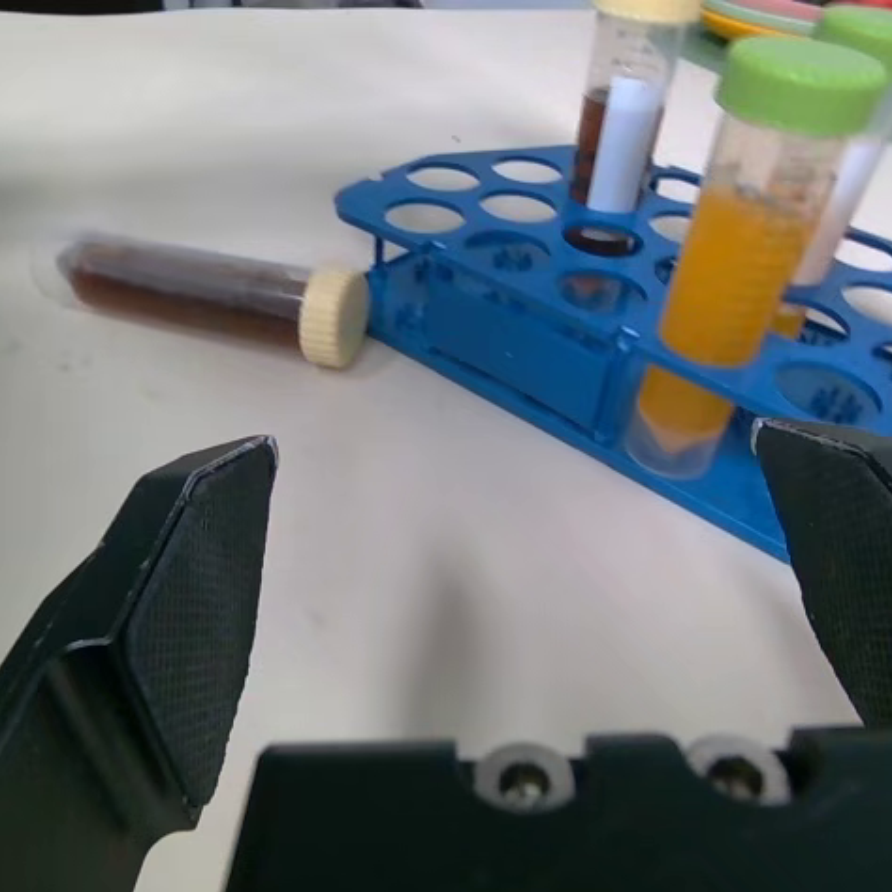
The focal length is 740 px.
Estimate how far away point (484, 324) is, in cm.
23.7
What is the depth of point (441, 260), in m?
0.233
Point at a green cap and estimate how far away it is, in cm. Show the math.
Pixel: (800, 85)
Edges: (726, 69), (875, 102)
Size in pixels = sqrt((875 - 726)**2 + (102 - 69)**2) = 153 px
Real size ~ 3.1 cm
Depth = focal length * real size / size in pixels = 740 * 3.1 / 153 = 15.0 cm
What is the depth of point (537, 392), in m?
0.235
